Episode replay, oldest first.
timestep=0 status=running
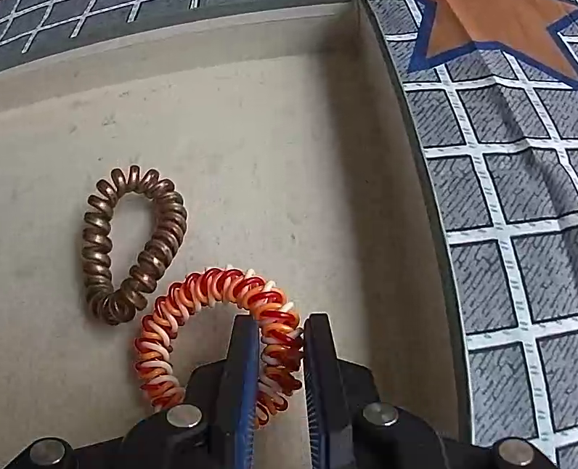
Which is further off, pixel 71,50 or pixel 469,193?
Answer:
pixel 71,50
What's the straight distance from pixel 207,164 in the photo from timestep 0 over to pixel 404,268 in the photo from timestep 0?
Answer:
around 3.6 inches
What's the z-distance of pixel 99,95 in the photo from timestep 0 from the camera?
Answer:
around 8.5 inches
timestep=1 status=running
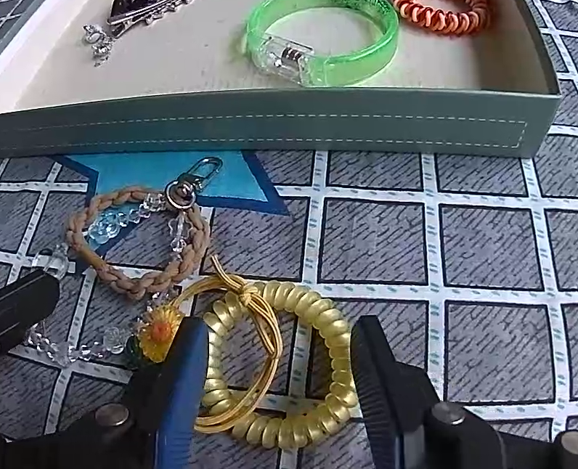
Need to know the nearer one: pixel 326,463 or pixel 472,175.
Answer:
pixel 326,463
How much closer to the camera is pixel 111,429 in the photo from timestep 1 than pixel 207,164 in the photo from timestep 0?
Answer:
4.5 inches
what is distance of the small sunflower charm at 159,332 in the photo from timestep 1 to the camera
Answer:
around 5.6 inches
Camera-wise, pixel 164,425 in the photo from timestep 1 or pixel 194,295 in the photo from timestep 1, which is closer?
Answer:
pixel 164,425 in the photo from timestep 1
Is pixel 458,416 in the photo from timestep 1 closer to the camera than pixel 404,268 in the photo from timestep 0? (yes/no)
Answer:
yes
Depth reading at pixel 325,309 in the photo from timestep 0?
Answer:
around 5.9 inches
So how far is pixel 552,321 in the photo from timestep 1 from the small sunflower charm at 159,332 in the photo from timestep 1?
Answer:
around 5.3 inches
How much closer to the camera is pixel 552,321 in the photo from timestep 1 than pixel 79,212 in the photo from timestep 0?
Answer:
1.9 inches
